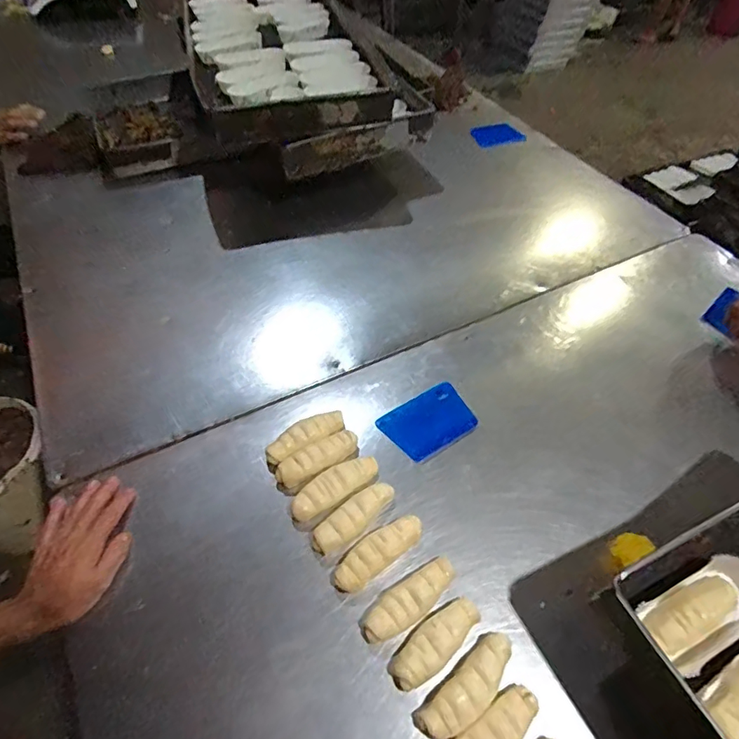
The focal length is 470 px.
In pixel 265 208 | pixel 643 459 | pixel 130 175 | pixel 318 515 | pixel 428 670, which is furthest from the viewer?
pixel 130 175

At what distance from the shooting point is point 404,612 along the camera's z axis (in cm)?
51.6

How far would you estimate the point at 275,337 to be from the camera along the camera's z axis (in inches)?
31.57

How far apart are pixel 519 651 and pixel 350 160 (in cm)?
91.4

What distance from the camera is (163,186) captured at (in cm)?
108.7

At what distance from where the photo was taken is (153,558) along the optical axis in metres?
0.558

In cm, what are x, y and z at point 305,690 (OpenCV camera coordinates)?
(-6.6, 33.2, 49.1)

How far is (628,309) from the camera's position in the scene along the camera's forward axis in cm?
87.1

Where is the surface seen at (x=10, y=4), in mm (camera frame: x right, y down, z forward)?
(-1469, -1492, 1942)

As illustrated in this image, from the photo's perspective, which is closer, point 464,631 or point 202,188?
point 464,631

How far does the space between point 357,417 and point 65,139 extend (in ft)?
3.495

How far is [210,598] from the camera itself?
544 mm

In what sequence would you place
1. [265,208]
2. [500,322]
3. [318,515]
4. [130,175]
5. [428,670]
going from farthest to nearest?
[130,175], [265,208], [500,322], [318,515], [428,670]

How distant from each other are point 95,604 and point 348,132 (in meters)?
0.880

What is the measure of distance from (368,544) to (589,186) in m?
1.034

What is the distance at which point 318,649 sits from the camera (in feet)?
1.683

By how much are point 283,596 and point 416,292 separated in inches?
21.85

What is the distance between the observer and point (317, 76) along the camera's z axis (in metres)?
1.059

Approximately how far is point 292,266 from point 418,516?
0.552m

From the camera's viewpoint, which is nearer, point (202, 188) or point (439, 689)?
point (439, 689)

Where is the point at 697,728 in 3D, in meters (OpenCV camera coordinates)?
(0.318, 0.348, 0.460)

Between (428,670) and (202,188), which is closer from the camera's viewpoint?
(428,670)

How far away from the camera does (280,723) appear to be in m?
0.474
